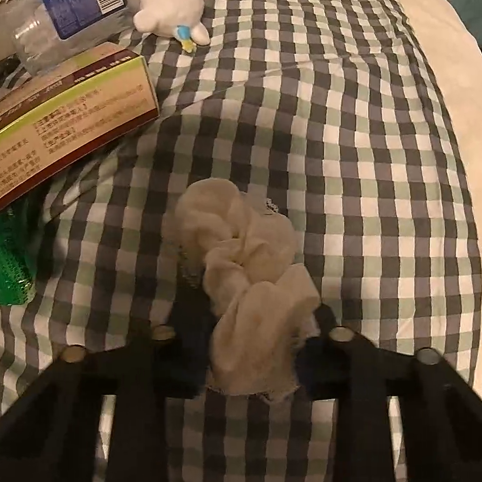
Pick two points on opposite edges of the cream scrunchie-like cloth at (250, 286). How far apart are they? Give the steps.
Real span: about 3.5 cm
Endpoints: (208, 296), (308, 274)
Span in the image = sqrt((308 - 208)^2 + (296 - 274)^2) = 102 px
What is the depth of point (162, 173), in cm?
13.7
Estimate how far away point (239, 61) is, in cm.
16.5
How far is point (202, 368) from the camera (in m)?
0.069
